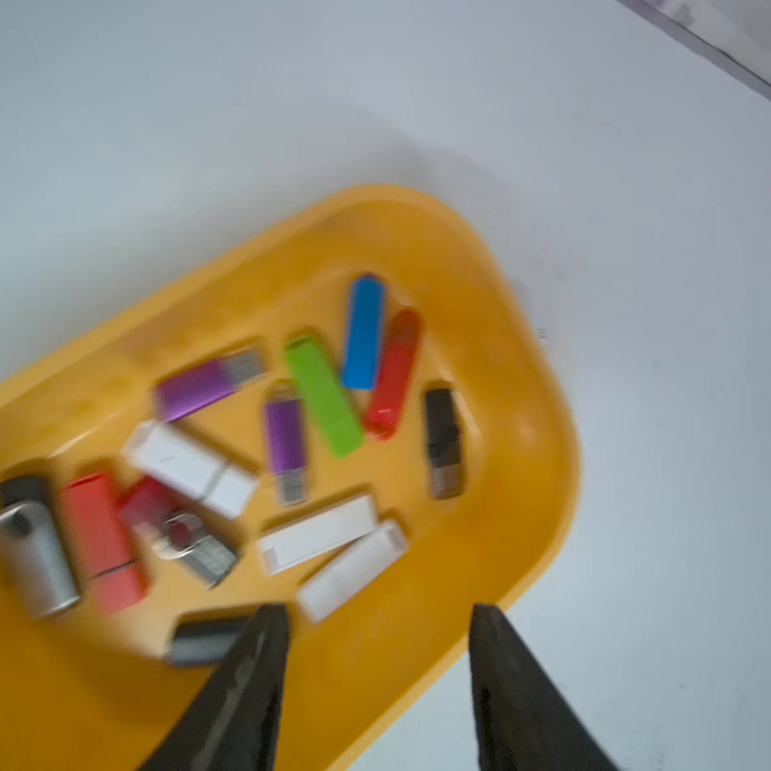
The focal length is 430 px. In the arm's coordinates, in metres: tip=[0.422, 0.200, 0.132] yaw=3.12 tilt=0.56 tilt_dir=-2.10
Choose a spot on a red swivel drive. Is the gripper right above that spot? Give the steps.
Red swivel drive: at (385, 410)
Spot straight below the gripper: (296, 505)
Gap right in the picture ≈ 0.042 m
Gap up in the picture ≈ 0.042 m
Picture right, in the arm's axes = (cos(yaw), sin(yaw)) = (cos(3.12), sin(3.12)) = (-1.000, 0.022)
Picture up, in the arm's axes = (-sin(yaw), cos(yaw)) = (-0.022, -1.000)
Move = gap right × picture right + gap up × picture up = 0.042 × (-1.000, 0.022) + 0.042 × (-0.022, -1.000) = (-0.043, -0.041) m
New position = tip + move = (0.422, 0.200) + (-0.043, -0.041) = (0.379, 0.159) m
Length of the move = √((-0.043)² + (-0.041)²) = 0.059 m
Lined up (within 0.02 m)? 0.059 ≥ 0.02, so no
